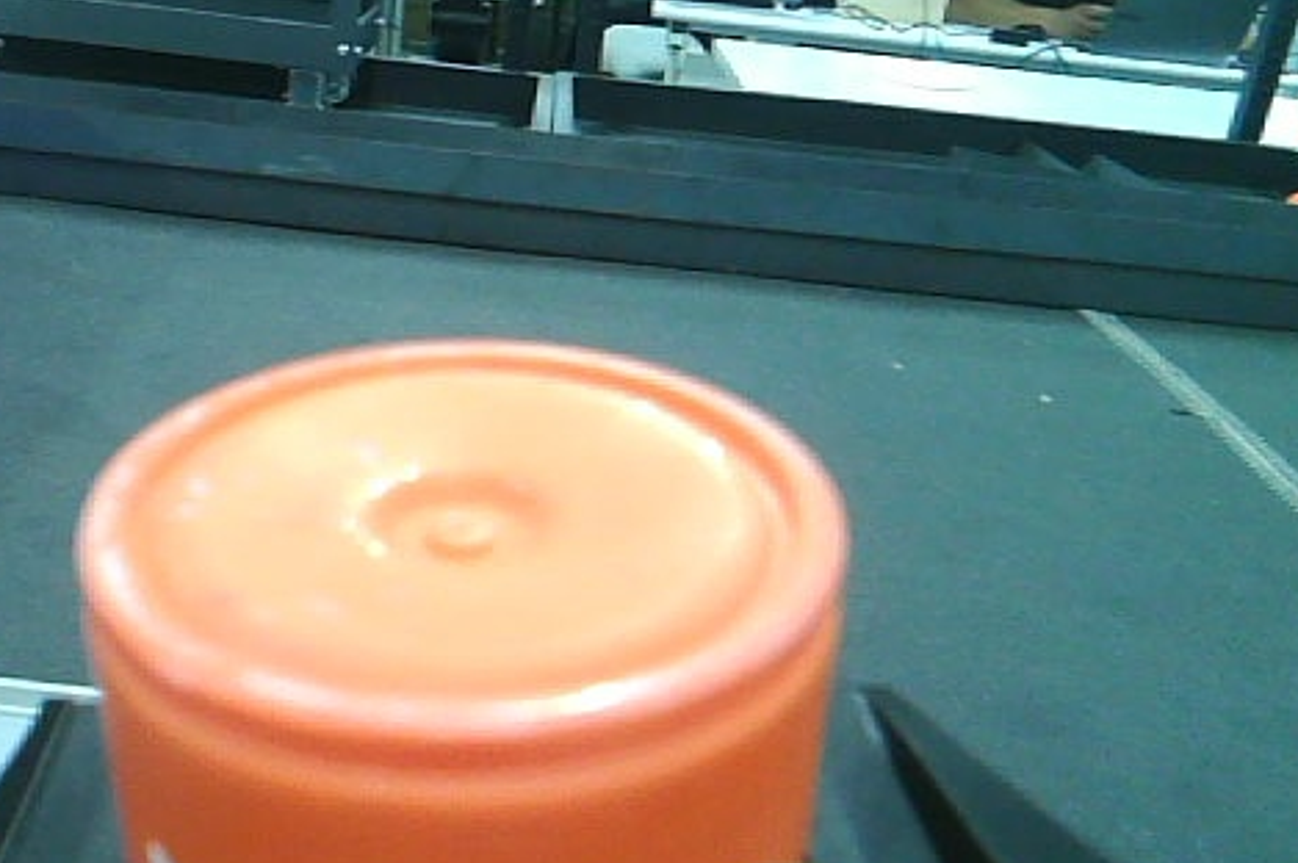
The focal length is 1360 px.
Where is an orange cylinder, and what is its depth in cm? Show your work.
Position in the image: (463, 623)
Edges: (109, 730), (820, 730)
Size in pixels = 820 - 109 = 711 px
Actual size ≈ 4.1 cm
Distance from the camera = focal length · actual size / size in pixels = 1360 · 4.1 / 711 = 7.8 cm
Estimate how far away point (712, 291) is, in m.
1.09
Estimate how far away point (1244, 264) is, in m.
1.09
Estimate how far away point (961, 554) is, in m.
0.71
